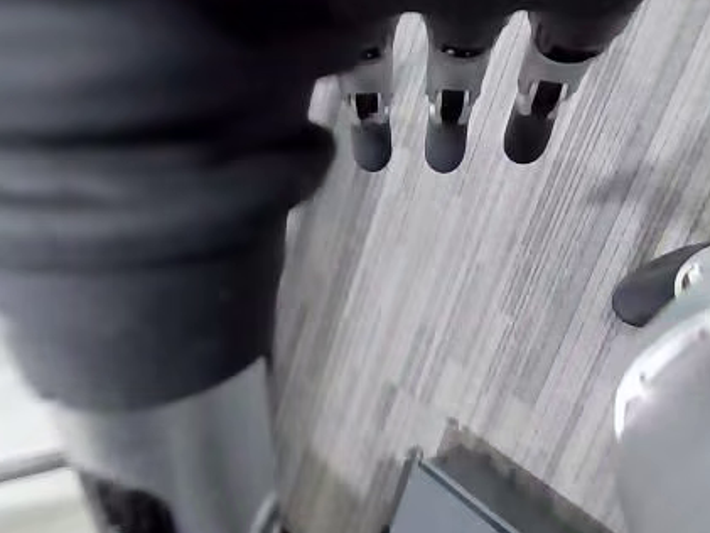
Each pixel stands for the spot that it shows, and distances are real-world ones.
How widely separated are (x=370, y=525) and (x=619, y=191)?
636mm

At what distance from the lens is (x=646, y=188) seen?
56.3 cm

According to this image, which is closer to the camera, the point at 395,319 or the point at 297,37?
the point at 297,37

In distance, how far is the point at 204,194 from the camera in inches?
2.17

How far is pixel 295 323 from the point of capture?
0.946m

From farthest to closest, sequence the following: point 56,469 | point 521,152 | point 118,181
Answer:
point 56,469, point 521,152, point 118,181

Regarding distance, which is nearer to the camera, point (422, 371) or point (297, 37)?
point (297, 37)

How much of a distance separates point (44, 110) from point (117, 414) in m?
0.038

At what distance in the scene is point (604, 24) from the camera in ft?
0.311

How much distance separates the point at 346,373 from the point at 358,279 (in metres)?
0.164

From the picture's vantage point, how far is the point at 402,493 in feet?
1.982

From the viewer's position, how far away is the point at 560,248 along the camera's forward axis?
0.627m

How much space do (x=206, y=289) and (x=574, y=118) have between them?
0.646 metres

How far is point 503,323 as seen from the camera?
68.0 centimetres

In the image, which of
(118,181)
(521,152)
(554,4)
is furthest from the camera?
(521,152)

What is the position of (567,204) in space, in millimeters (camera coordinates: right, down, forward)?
(263, -76, 621)

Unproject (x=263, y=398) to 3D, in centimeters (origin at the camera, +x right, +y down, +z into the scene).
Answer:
(-1.4, 2.0, 7.8)

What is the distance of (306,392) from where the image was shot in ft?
3.052

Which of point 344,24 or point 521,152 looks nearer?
point 344,24

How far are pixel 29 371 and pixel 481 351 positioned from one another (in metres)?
0.680

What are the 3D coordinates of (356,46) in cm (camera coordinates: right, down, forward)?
(0.0, -2.6, 6.1)

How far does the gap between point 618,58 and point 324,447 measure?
0.741 m

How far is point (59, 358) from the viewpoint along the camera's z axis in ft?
0.204
